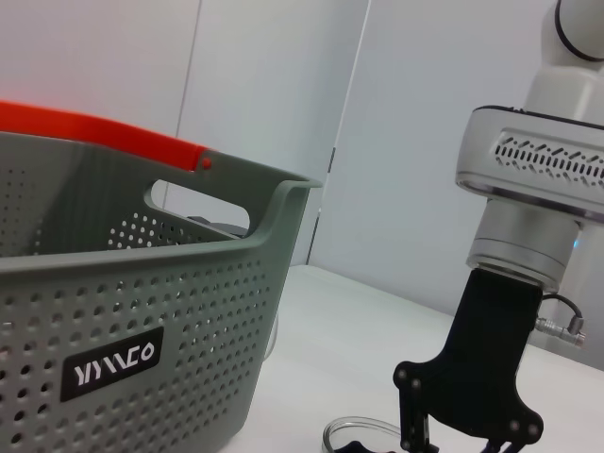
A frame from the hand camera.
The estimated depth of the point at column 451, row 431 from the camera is 0.511 m.
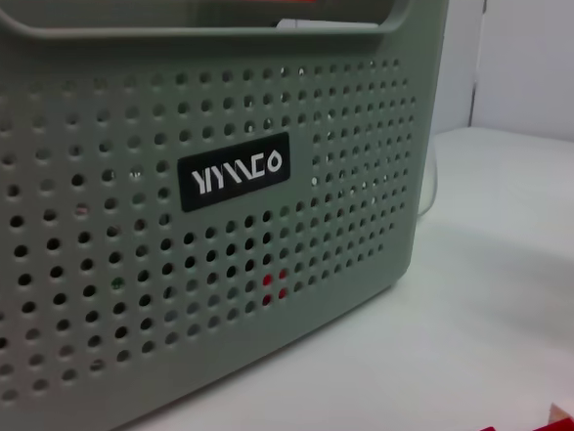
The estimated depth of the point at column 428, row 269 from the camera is 0.410 m.
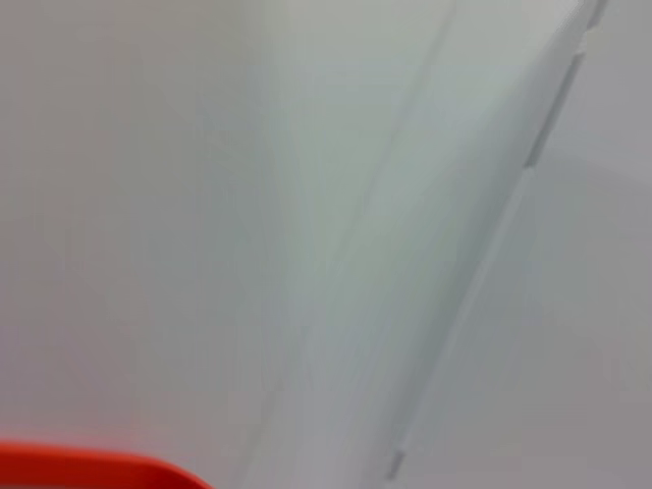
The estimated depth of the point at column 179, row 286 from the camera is 0.418 m.
